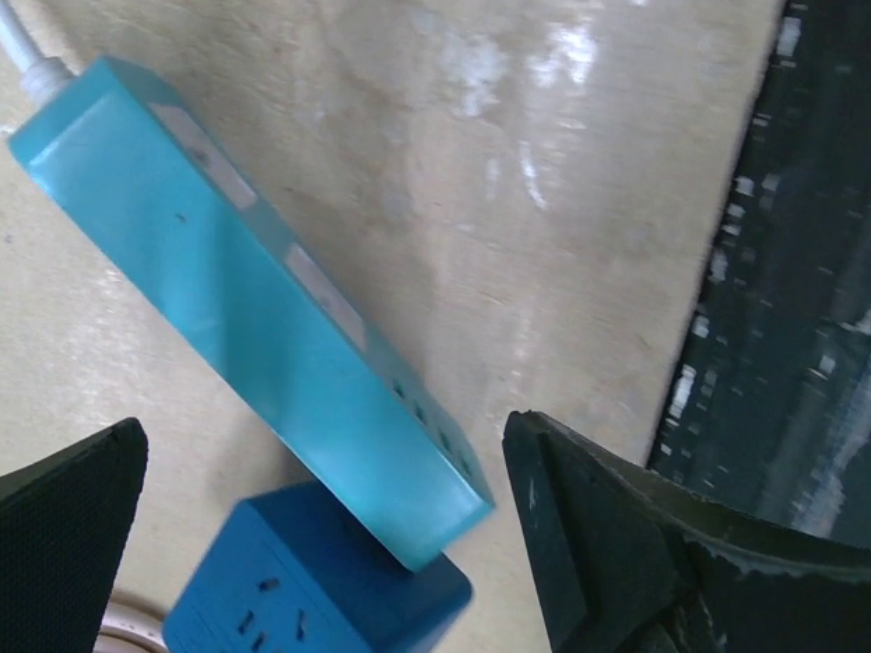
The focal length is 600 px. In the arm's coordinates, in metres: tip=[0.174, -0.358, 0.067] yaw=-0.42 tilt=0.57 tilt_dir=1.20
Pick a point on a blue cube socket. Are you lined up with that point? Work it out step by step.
Blue cube socket: pixel (112, 148)
Spot straight below the gripper: (335, 415)
Offset right in the image ≈ -0.048 m
Offset up in the image ≈ 0.064 m
Image right, in the arm's axes = (cos(yaw), sin(yaw)) = (cos(-0.42), sin(-0.42)) = (0.913, -0.408)
Image up, in the arm's axes = (-sin(yaw), cos(yaw)) = (0.408, 0.913)
Move = offset right × image right + offset up × image up = -0.048 × (0.913, -0.408) + 0.064 × (0.408, 0.913) = (-0.018, 0.078) m
Goal = tip + move = (0.174, -0.358) + (-0.018, 0.078) = (0.156, -0.280) m
Distance to move = √((-0.018)² + 0.078²) = 0.080 m
Lined up (within 0.02 m)? 0.080 ≥ 0.02, so no
